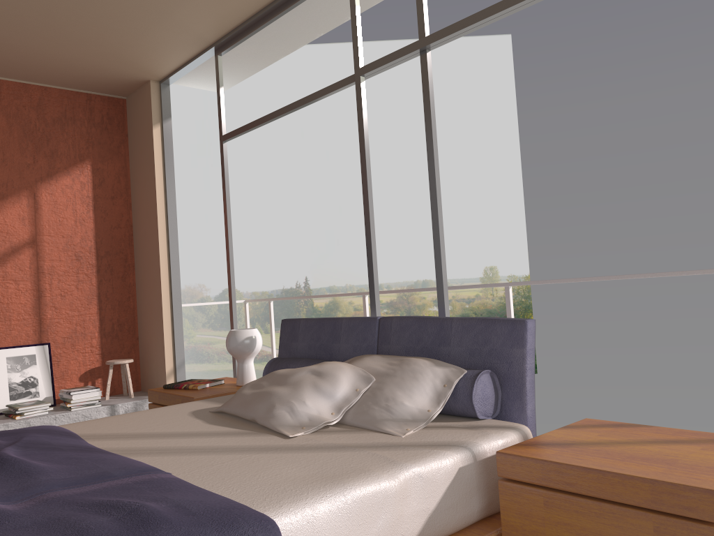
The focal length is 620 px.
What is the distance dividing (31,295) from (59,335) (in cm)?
43

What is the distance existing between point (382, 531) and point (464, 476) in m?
0.37

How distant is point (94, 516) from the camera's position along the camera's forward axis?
1.44 m

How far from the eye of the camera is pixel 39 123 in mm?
5570

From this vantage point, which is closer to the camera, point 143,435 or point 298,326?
point 143,435

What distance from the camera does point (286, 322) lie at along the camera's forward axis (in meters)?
3.61

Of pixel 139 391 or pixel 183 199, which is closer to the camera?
pixel 139 391

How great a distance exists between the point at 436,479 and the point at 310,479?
0.39m

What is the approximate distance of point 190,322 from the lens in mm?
22349

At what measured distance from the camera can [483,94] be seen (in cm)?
2309

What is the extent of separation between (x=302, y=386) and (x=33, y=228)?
13.3 feet

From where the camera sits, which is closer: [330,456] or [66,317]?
[330,456]

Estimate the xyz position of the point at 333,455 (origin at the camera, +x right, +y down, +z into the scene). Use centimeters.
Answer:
(-7, 60, 198)

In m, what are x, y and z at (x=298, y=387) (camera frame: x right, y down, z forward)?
(-0.24, 0.49, 2.54)

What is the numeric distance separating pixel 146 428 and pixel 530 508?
1.61 m

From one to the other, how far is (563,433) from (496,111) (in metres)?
22.4

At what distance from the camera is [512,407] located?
2404mm

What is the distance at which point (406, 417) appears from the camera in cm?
230

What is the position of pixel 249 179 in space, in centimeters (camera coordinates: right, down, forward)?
(-394, -323, 2264)

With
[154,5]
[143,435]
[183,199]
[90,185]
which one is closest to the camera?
[143,435]

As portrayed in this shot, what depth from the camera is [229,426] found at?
2544 millimetres

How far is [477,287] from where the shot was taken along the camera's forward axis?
4035 mm

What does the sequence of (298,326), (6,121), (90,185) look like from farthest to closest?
(90,185), (6,121), (298,326)
